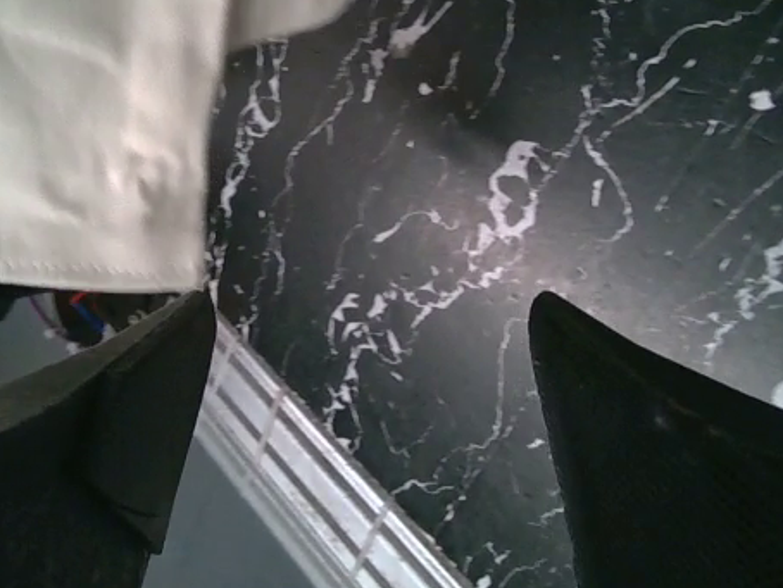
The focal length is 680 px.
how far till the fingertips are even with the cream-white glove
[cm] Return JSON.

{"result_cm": 7.6}

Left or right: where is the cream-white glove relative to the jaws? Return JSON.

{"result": "left"}

